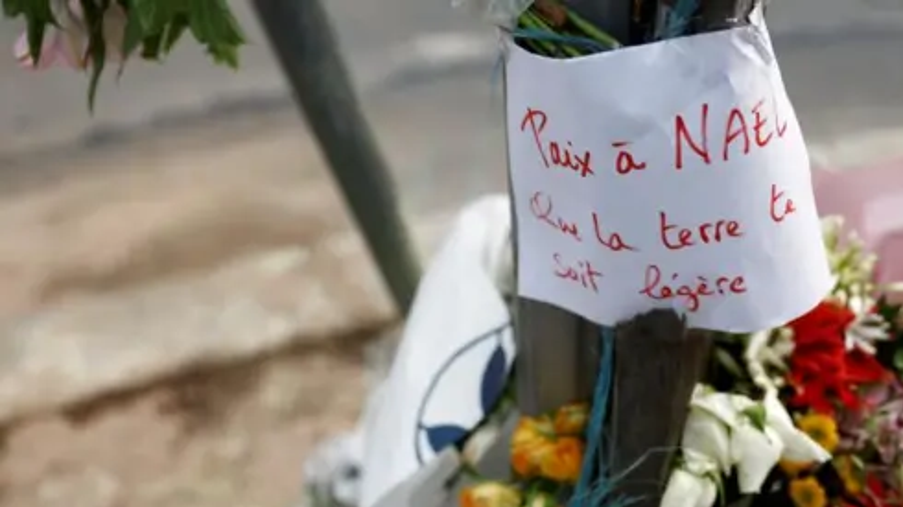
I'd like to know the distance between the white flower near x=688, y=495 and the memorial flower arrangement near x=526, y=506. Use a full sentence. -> From the white flower near x=688, y=495 to the memorial flower arrangement near x=526, y=506 it is 15 cm.
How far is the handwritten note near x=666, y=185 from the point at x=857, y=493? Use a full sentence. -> The direct distance between the handwritten note near x=666, y=185 and the point at x=857, y=493 works out to 34 cm.
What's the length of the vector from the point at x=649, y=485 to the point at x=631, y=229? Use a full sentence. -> In the real scene, the point at x=649, y=485 and the point at x=631, y=229 are separated by 24 cm, point to point.
